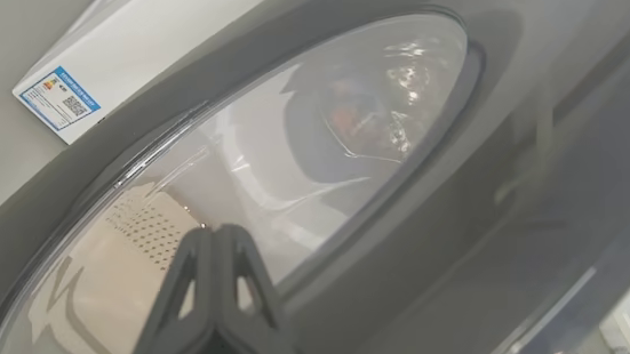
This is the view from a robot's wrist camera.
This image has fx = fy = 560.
**Work out how far the blue label at column 57, row 104 is from the camera's viewpoint.
[A] 67 centimeters
[B] 44 centimeters**
[A]

**Work out how far the spot at column 24, row 145 is from the camera's viewpoint.
[A] 39 centimeters
[B] 65 centimeters**
[B]

**Work out how far the spot at column 109, row 24 is from the camera's viewpoint.
[A] 55 centimeters
[B] 108 centimeters**
[A]

**Work out how far the spot at column 121, row 66 is from the camera's viewpoint.
[A] 59 centimeters
[B] 119 centimeters**
[A]

**Work out how far the spot at column 199, row 27 is from the camera's viewpoint.
[A] 52 centimeters
[B] 29 centimeters**
[A]

